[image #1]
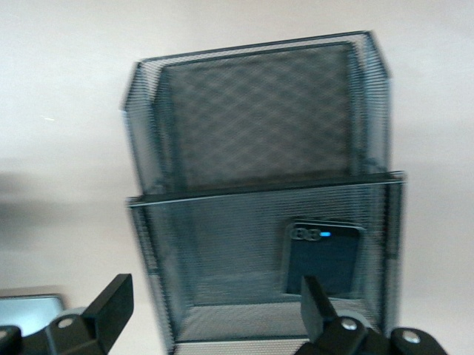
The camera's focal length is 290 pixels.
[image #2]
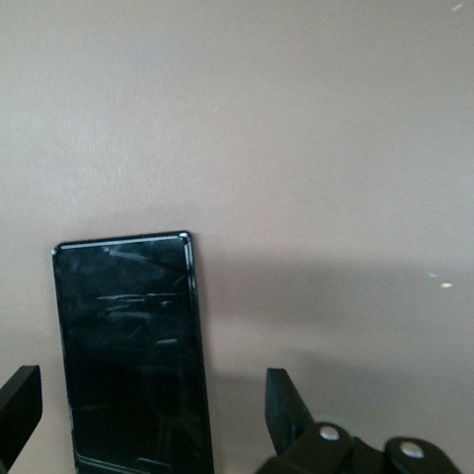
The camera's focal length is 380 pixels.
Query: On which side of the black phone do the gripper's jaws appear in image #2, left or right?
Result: right
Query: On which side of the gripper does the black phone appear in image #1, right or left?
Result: right
